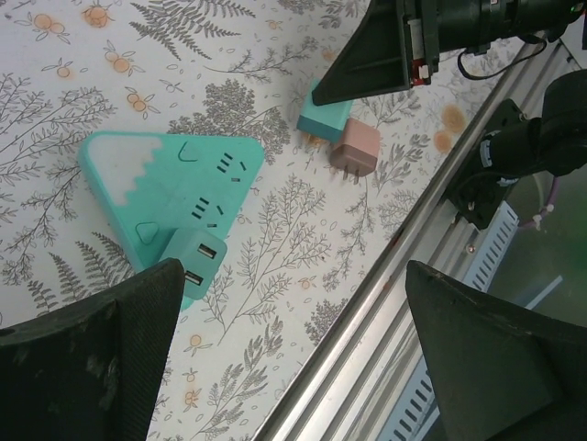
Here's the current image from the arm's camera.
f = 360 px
Q1. In image coordinates, is the end effector's position right of the socket? Return a boolean.
A1. true

Q2. Hey, the gripper's getting a bit close to the teal USB plug — which way should it scoot sideways to back off?
A2. right

Q3. If someone slid the socket over to the teal USB plug, would it travel up or down in the frame?
A3. down

Q4. Would the fingertips end up short of the socket if the gripper moved forward exactly 180 mm? Return a boolean.
A4. false

